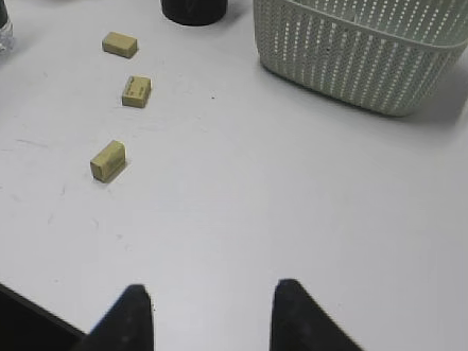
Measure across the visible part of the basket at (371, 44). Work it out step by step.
Physical size ≈ 19.1 cm
Opposite edges: (258, 47), (465, 47)
Apparent size = 465 − 258 = 207 px
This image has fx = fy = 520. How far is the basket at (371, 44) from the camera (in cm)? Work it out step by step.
Depth = focal length × physical size / apparent size = 520 × 19.1 / 207 = 48.0 cm
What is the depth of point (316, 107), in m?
0.515
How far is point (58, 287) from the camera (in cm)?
38.2
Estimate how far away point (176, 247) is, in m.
0.406
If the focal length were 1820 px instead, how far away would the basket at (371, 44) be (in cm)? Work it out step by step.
Depth = focal length × physical size / apparent size = 1820 × 19.1 / 207 = 167.9 cm
